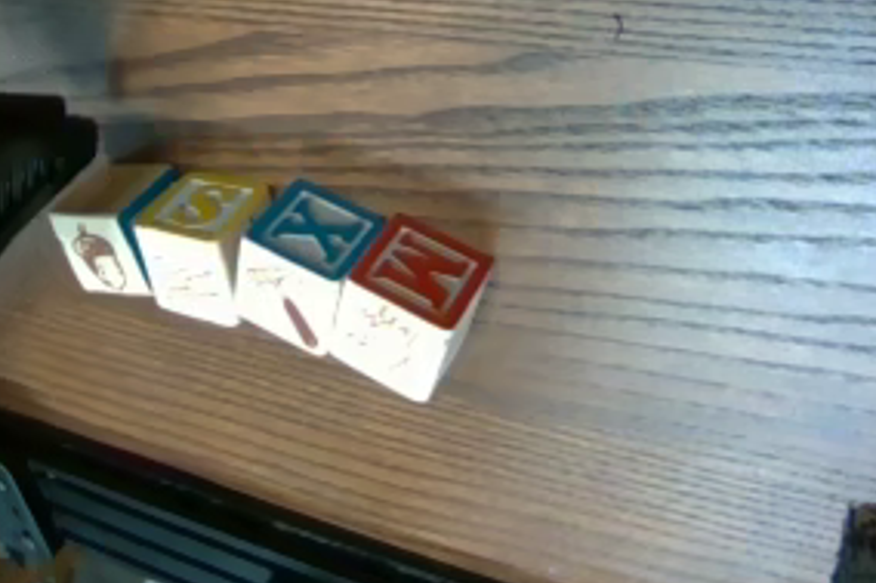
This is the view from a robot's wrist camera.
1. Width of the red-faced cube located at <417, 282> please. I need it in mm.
I'd estimate 32mm.
